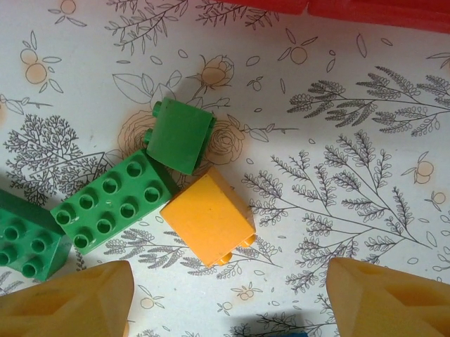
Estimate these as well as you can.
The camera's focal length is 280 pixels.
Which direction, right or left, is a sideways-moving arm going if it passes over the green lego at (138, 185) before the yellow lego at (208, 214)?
right
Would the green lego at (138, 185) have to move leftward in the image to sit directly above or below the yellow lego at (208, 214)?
no
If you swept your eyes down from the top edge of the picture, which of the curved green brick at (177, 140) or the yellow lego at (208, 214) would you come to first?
the curved green brick
